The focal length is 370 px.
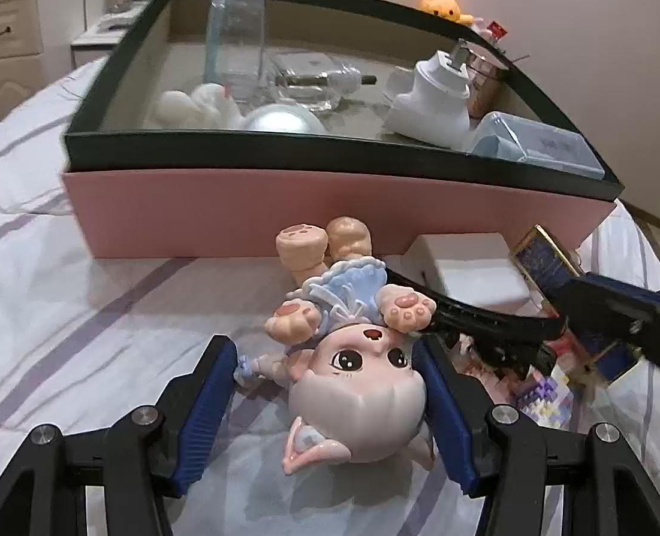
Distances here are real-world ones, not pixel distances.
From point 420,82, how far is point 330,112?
6.0cm

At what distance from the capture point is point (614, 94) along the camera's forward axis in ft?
4.12

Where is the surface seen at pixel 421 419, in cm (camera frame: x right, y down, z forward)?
(2.6, 4.3, 9.5)

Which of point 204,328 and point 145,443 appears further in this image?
point 204,328

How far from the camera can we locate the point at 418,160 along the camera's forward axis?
0.405 feet

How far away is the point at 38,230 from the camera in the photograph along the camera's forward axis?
123 millimetres

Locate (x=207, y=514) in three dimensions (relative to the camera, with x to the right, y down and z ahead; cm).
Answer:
(-3.6, 7.4, 8.9)

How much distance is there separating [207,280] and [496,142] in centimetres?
13.9

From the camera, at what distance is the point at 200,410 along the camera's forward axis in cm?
8.2

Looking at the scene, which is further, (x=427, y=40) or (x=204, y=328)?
(x=427, y=40)

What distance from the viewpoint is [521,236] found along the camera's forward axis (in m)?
0.18

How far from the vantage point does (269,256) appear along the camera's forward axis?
0.15 m

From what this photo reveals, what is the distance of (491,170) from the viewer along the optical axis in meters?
0.13

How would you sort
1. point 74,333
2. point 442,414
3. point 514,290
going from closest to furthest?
point 442,414, point 74,333, point 514,290

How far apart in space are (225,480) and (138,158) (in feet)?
0.33

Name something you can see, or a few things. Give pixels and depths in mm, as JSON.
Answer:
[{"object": "pink box", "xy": [330, 212], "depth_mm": 133}, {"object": "black curved clip", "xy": [480, 321], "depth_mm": 121}, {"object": "brick-built toy", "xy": [552, 393], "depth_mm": 120}, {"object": "cat-eared doll", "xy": [354, 393], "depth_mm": 88}, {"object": "small white box", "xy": [468, 266], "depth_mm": 149}]

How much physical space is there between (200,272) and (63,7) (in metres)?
1.08

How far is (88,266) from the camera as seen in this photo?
0.404 feet
